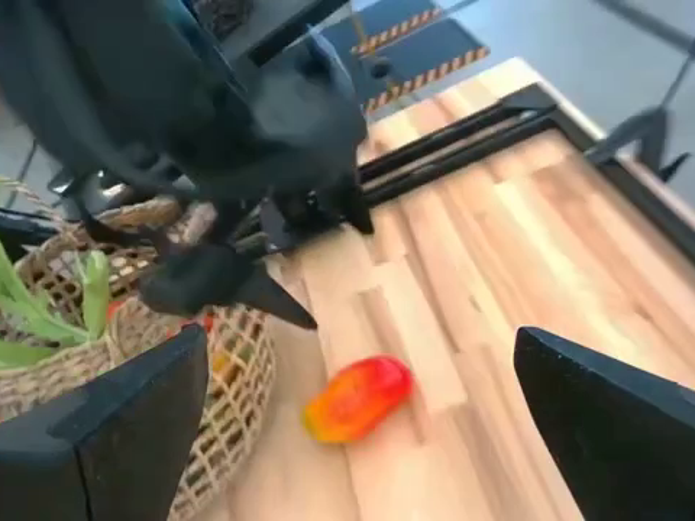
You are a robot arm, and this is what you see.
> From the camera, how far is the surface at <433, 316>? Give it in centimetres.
54.0 centimetres
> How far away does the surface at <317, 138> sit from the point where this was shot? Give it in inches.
8.3 inches
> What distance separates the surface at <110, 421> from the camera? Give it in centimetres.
6.3 centimetres
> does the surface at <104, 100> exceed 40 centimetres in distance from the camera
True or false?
false
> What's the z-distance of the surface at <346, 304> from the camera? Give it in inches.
23.2 inches
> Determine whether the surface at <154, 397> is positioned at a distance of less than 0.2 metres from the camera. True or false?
true
